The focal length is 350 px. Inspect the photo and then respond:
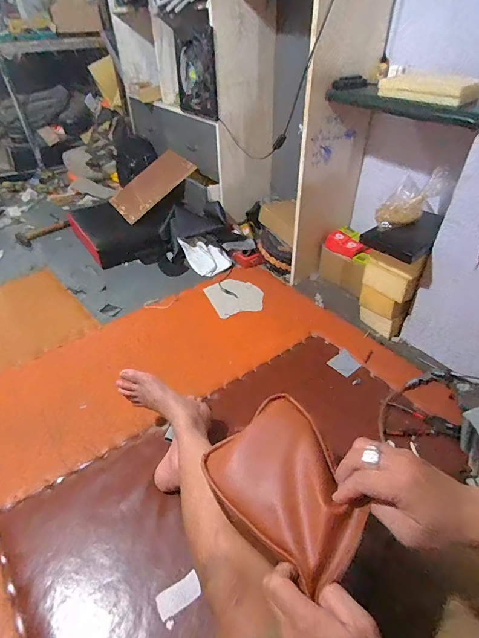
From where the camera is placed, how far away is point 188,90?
143.0cm

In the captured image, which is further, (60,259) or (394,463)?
(60,259)

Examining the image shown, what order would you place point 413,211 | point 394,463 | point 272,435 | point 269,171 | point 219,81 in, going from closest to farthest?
1. point 394,463
2. point 272,435
3. point 413,211
4. point 219,81
5. point 269,171

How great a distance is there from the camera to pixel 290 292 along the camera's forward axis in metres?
1.356

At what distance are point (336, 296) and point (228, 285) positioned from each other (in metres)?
0.416

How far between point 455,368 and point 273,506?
873mm

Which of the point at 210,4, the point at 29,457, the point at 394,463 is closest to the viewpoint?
the point at 394,463

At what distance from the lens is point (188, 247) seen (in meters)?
1.515

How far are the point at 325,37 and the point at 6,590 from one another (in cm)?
155.2

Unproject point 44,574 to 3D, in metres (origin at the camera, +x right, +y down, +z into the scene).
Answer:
(-0.386, 0.507, 0.700)

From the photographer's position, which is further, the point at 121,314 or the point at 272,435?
the point at 121,314

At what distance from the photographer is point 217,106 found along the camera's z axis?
132.8 centimetres

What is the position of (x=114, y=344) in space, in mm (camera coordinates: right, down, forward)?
(-414, 83, 1168)

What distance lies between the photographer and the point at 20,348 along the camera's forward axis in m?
1.196

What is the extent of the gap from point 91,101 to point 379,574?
7.966ft

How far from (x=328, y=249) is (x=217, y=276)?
436 mm

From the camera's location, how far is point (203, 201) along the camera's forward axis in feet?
5.062

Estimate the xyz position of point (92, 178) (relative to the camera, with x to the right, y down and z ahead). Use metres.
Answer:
(-0.858, -0.823, 2.071)

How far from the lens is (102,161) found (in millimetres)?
2038

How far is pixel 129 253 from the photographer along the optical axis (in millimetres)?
1513

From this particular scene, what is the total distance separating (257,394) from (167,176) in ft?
3.631

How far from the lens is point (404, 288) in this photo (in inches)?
40.53
